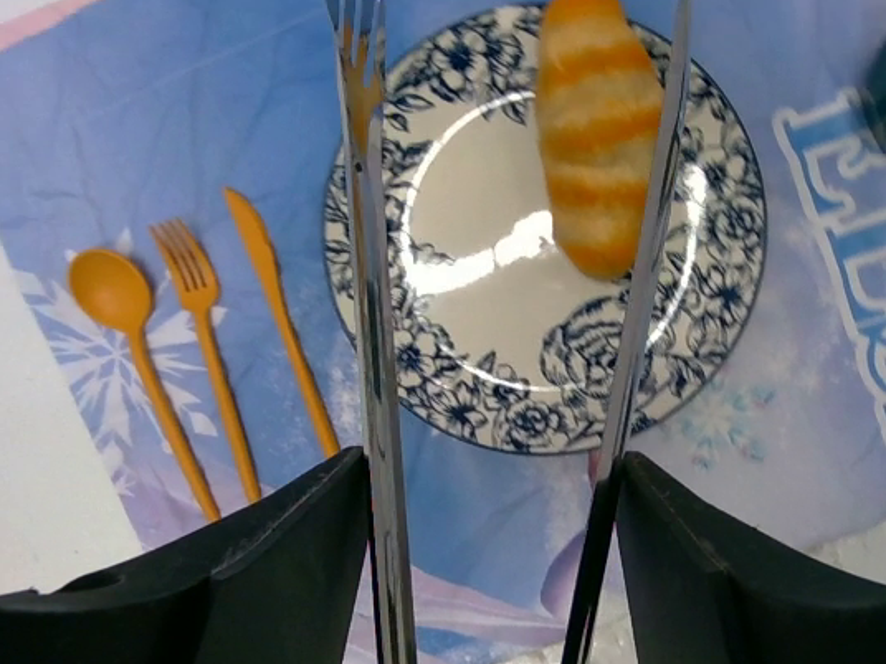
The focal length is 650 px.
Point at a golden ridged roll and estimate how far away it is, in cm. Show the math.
Location: (597, 81)
Endpoints: (539, 130), (657, 130)
Apparent span = 657 - 539 = 118 px
Real span ≈ 5.2 cm
Distance from the camera = focal length · real span / apparent span = 650 · 5.2 / 118 = 28.6 cm
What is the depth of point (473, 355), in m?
0.337
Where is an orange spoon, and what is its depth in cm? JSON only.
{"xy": [108, 286], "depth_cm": 33.7}
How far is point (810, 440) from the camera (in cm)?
34.0
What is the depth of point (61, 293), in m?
0.345
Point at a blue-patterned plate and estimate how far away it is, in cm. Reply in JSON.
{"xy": [509, 336], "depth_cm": 33.5}
